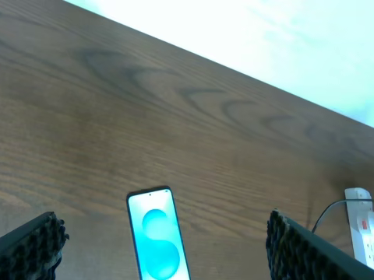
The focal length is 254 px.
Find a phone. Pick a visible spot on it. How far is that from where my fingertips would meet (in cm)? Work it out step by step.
Where the fingertips would meet: pixel (165, 229), depth ≈ 9.5 cm
Phone: pixel (156, 245), depth ≈ 37.7 cm
Ahead = object depth - fingertip depth = 37.7 - 9.5 = 28.2 cm
Right of the fingertips ≈ -1.5 cm
Down from the fingertips ≈ 12.3 cm
Straight-line distance = √(ahead² + right² + down²) = √(28.2² + (-1.5)² + 12.3²) = 30.8 cm
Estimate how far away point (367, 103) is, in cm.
63.1
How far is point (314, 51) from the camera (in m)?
0.490
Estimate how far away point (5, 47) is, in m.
0.382
